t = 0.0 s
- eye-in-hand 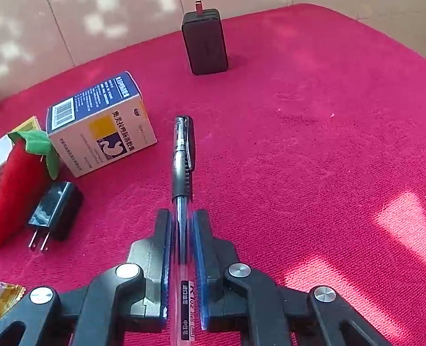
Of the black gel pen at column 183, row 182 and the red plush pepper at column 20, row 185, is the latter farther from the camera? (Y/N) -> Y
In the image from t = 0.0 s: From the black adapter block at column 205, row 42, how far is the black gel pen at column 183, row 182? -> ~19.3 cm
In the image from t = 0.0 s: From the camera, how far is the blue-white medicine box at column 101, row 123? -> ~19.7 cm
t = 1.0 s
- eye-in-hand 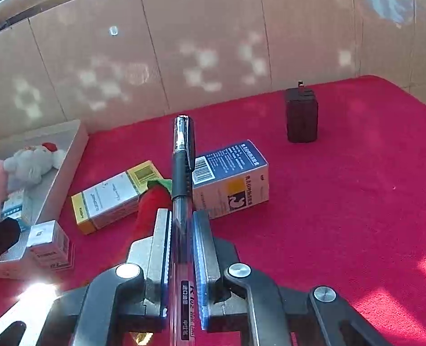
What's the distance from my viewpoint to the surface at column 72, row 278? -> ~25.4 cm
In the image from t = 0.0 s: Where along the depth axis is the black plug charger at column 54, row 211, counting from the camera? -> ~17.3 cm
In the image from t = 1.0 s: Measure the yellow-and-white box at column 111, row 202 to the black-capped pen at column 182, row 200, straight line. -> ~20.3 cm
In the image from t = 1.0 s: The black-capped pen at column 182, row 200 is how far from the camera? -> ~13.1 cm
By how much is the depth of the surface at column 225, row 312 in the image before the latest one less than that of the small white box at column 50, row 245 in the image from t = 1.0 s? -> 16.4 cm
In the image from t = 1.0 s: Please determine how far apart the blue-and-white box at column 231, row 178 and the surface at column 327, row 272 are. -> ~12.9 cm
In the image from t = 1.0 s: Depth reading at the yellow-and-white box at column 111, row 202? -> ~30.5 cm
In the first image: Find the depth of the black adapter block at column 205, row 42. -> ~26.9 cm
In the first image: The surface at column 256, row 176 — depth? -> ~19.5 cm
